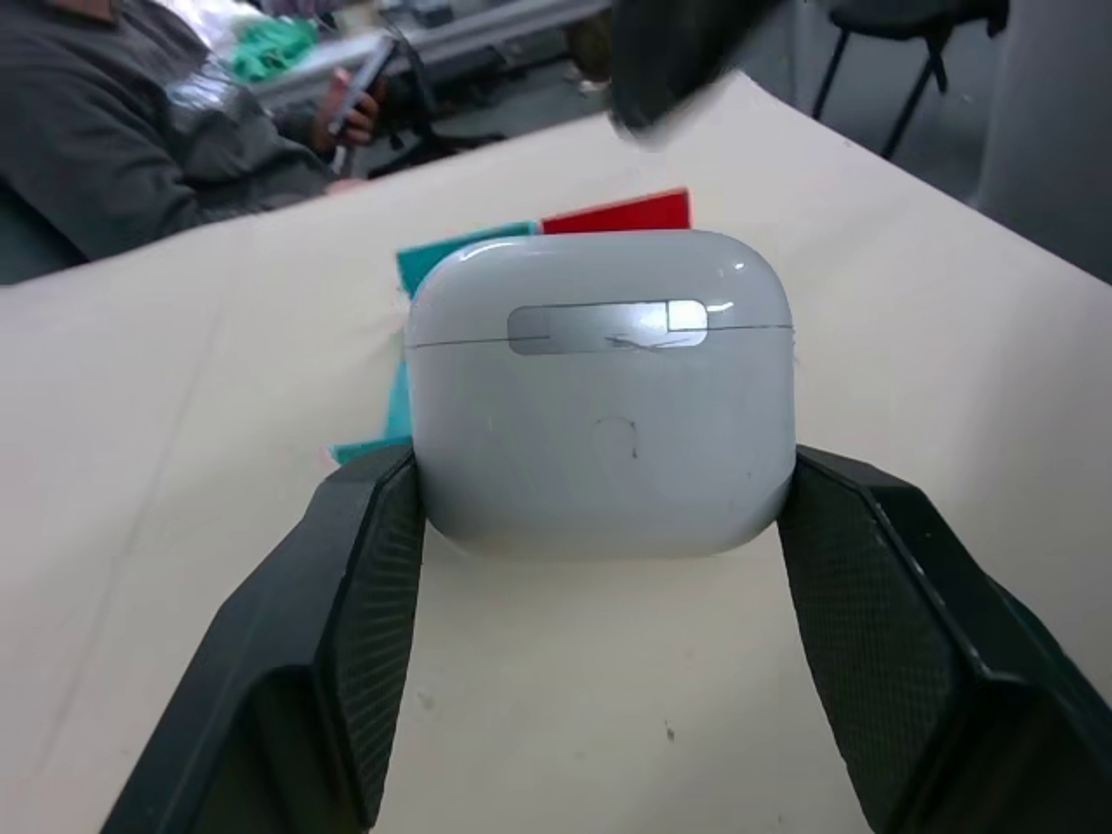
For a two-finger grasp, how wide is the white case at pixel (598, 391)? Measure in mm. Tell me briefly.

Approximately 52 mm.

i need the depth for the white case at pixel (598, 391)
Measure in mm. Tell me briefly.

About 88 mm from the camera.

